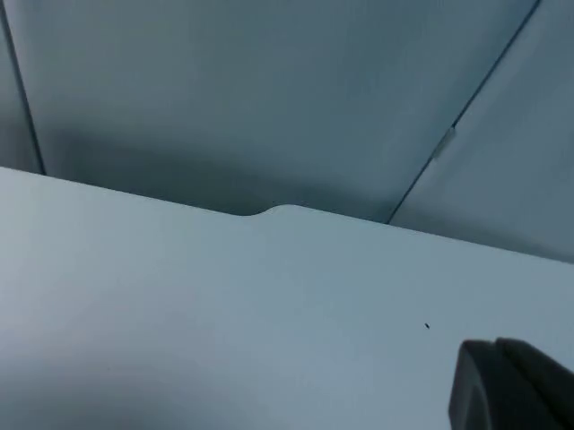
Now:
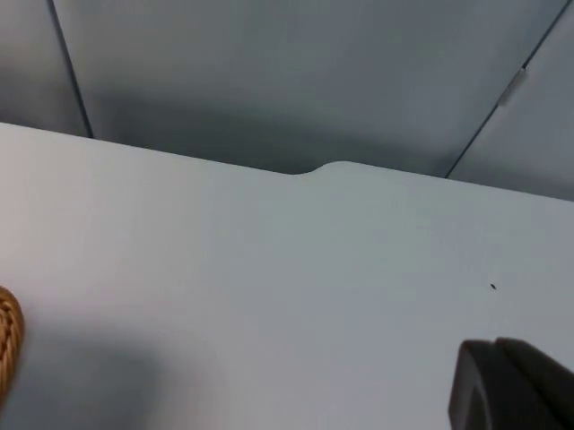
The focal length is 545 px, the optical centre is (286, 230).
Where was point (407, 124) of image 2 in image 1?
[350, 172]
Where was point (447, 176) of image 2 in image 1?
[388, 221]
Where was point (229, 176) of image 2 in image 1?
[179, 214]
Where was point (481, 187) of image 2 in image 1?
[418, 233]
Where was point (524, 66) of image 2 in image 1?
[453, 125]
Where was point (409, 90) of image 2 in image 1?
[351, 142]
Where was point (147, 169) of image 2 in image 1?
[97, 206]
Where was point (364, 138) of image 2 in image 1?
[311, 183]
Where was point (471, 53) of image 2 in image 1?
[406, 111]
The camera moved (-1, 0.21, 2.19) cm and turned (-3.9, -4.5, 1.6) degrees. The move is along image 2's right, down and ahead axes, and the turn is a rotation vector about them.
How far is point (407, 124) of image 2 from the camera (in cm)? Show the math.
Same point in image 1: (350, 172)
Lens distortion: small
Corrected for the turn = (350, 172) rotated by (3.9, 4.5, -1.6) degrees = (393, 131)
Disparity in x = 393 − 407 = -14 px
Pixels from centre = 393 − 286 = 107 px
Depth = (focal length × move right − pixels from centre × move ahead) ÷ disparity = (545 × (-1) − 107 × 2.19) ÷ (-14) = (-545 − 234.33) ÷ (-14) = -779.33 ÷ (-14) = 55.7 cm
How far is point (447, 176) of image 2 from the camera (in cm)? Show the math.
Same point in image 1: (388, 221)
Lens distortion: small
Corrected for the turn = (388, 221) rotated by (3.9, 4.5, -1.6) degrees = (433, 180)
Disparity in x = 433 − 447 = -14 px
Pixels from centre = 433 − 286 = 147 px
Depth = (focal length × move right − pixels from centre × move ahead) ÷ disparity = (545 × (-1) − 147 × 2.19) ÷ (-14) = (-545 − 321.93) ÷ (-14) = -866.93 ÷ (-14) = 61.9 cm
